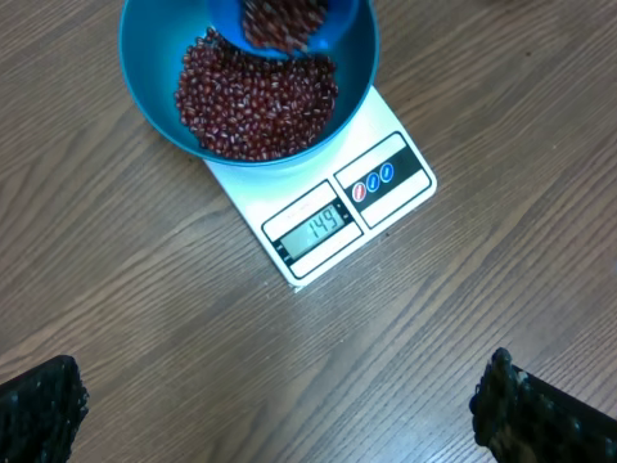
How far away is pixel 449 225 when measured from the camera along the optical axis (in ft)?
1.23

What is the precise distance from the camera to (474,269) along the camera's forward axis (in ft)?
1.22

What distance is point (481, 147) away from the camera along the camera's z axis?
15.12 inches

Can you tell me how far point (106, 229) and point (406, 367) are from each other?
0.28 metres

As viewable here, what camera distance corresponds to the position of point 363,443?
0.35 metres

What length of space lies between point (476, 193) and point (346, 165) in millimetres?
124

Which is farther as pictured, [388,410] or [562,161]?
[562,161]

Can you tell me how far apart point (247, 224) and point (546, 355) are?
0.28 m

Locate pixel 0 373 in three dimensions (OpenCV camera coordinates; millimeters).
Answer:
(-255, 118, 330)

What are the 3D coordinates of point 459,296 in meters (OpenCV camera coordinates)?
(0.131, 0.057, 0.370)

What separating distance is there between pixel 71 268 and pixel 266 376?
0.619 ft

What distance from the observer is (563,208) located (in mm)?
385

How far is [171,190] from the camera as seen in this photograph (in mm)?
356

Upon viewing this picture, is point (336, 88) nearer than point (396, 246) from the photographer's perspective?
Yes

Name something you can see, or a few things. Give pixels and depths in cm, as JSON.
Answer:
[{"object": "wood-grain tabletop", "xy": [67, 296], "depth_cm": 34.0}, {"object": "bowl", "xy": [148, 71], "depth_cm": 28.8}, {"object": "scale", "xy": [306, 180], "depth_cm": 34.4}]

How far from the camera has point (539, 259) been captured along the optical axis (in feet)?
1.24

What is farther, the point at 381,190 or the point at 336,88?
the point at 381,190

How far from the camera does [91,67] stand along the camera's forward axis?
1.182 ft
